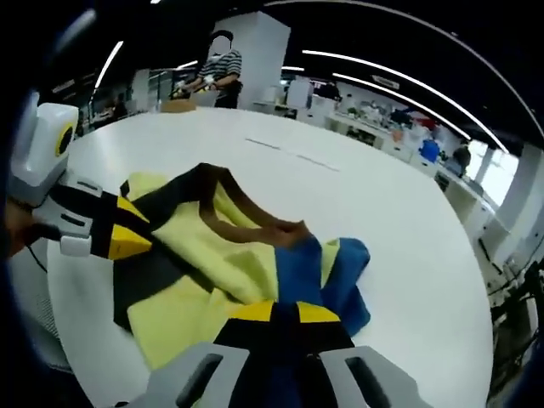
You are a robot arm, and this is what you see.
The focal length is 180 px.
[request] Along the viewing direction, how far away is the garment near (221, 255)? Tell me briefly.
[reply] I'd say 15.1 cm.
[request] Compute the depth of the brown collar near (246, 216) in camera coordinates. Tell me briefly.
[reply] It's about 19.3 cm away.
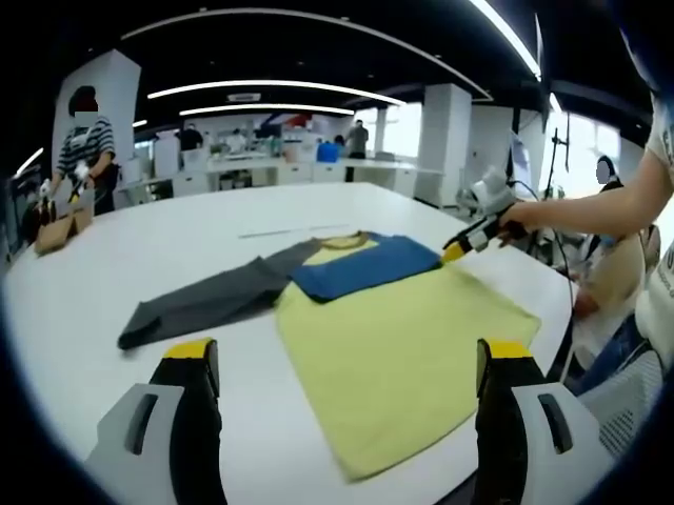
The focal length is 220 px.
[request] Along the viewing direction, how far away is the yellow T-shirt near (399, 346)? Tell me briefly.
[reply] I'd say 24.4 cm.
[request] Compute the depth of the surface at (476, 310) in camera coordinates. Tell me briefly.
[reply] It's about 30.4 cm away.
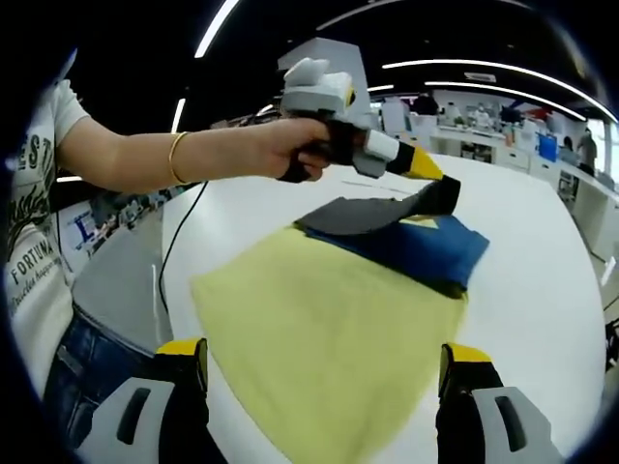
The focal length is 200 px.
[request] Along the viewing direction, how far away is the surface at (190, 144)? Tell me briefly.
[reply] I'd say 15.3 cm.
[request] Compute the depth of the surface at (372, 375) in camera coordinates. Tell me briefly.
[reply] It's about 15.4 cm away.
